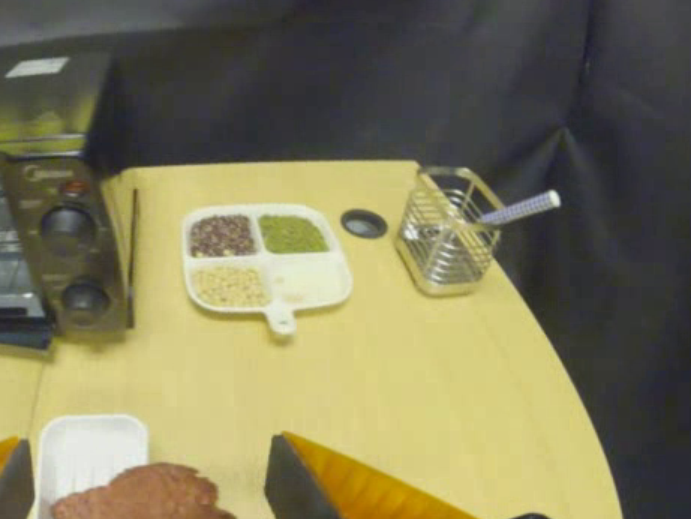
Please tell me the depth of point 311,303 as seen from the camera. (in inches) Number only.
16.9
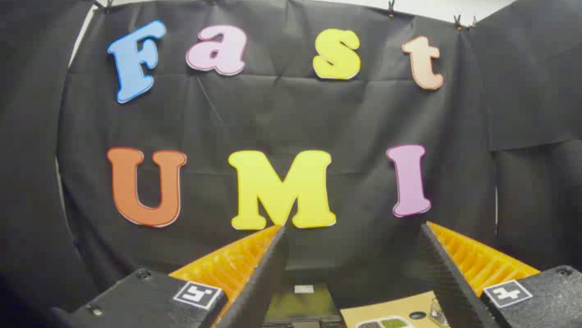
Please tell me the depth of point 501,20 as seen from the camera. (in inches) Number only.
27.8
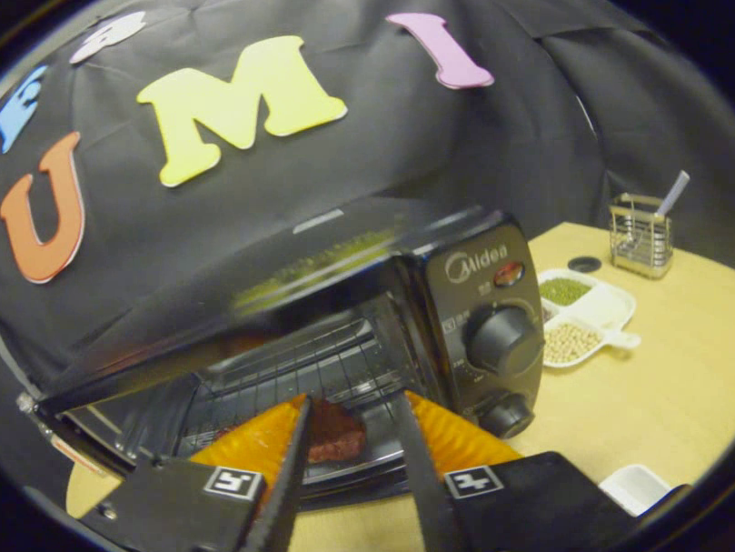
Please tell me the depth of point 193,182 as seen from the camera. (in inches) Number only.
15.8
